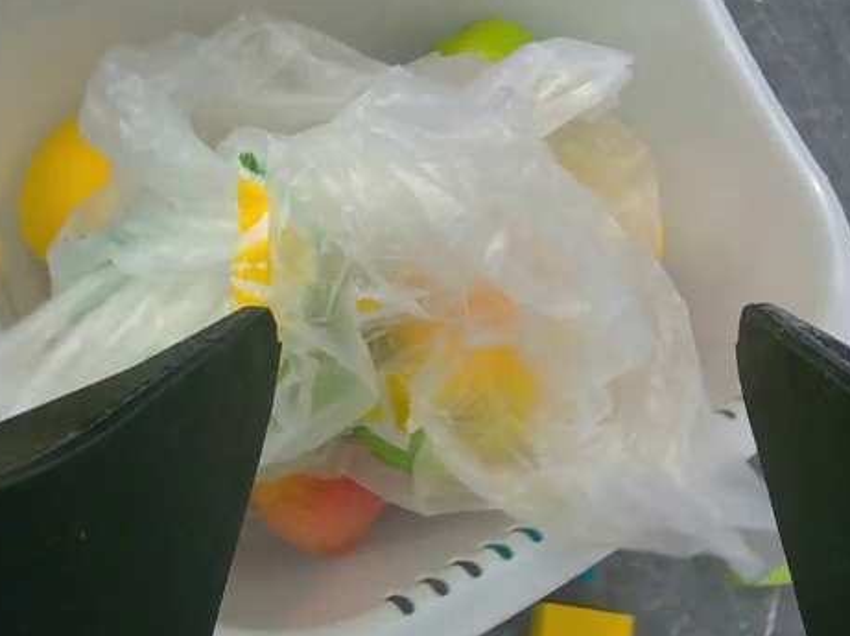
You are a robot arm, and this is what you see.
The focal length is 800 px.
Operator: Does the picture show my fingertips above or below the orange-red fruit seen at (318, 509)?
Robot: above
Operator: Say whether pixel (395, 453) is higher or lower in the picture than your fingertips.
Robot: lower
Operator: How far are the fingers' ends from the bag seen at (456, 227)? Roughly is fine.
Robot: 2 in
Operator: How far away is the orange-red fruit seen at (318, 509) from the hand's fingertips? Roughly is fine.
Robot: 8 in
